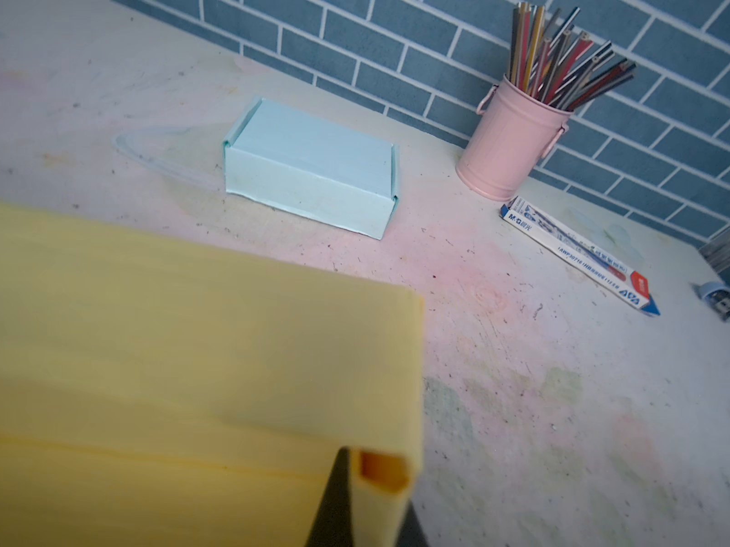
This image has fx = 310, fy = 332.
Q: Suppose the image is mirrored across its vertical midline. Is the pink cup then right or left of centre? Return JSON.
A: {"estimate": "left"}
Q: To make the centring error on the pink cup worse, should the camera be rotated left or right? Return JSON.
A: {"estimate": "left"}
